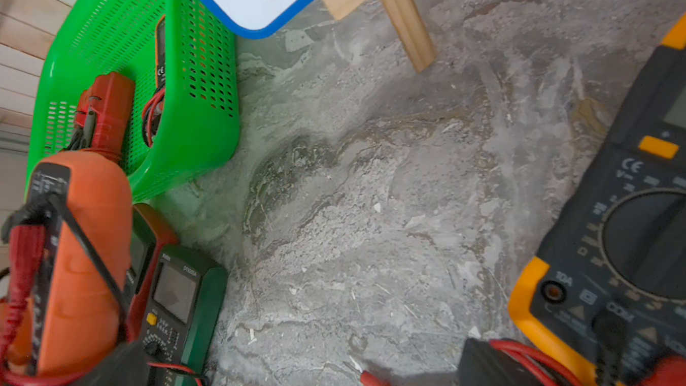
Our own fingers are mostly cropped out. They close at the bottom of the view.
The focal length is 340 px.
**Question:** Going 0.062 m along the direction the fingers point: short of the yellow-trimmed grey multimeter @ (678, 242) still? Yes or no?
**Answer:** no

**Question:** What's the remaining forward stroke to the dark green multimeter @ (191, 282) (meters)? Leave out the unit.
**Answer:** 0.177

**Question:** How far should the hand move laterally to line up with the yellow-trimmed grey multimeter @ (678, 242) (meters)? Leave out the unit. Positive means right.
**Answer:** +0.135

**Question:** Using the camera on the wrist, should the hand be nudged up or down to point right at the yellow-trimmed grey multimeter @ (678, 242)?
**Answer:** up

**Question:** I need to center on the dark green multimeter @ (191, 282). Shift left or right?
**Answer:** left

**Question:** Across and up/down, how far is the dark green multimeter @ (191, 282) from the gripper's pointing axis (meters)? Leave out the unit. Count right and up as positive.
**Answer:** (-0.108, -0.142)

